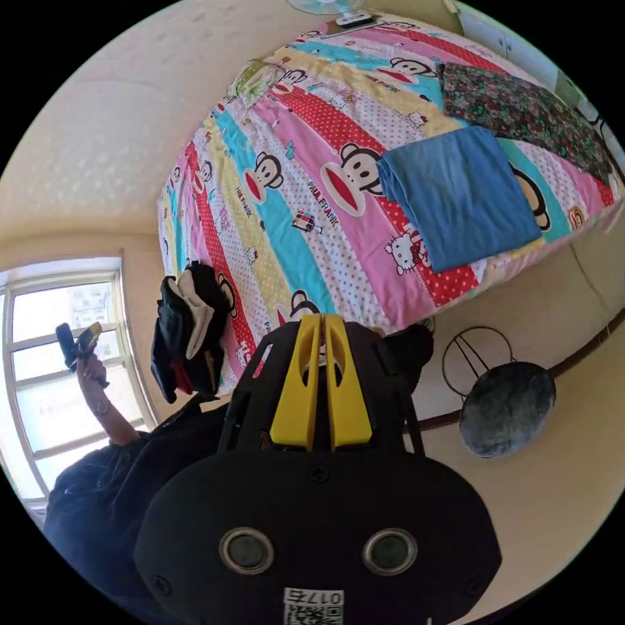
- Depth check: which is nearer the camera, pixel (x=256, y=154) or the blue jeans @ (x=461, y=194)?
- The blue jeans @ (x=461, y=194)
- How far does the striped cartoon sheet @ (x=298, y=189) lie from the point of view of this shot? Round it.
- 49 cm
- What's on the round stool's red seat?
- The seat is dark, not red.
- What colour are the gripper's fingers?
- Yellow
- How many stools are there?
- Just one
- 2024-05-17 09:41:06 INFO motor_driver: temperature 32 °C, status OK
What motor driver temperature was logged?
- 32 °C
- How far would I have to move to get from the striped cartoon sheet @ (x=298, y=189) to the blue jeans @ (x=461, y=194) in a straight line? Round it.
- 41 cm
